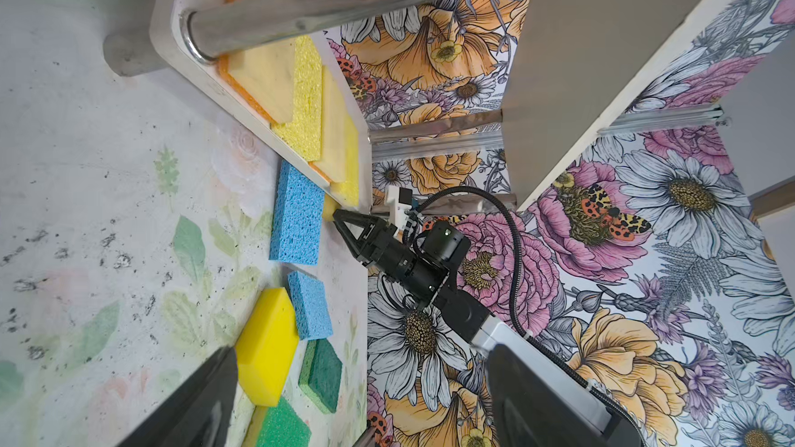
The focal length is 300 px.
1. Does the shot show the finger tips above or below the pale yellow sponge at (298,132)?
below
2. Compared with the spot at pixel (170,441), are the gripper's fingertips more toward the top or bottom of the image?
top
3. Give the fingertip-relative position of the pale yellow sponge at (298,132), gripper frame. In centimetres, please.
left: 6.2; up: 0.9; forward: 21.2
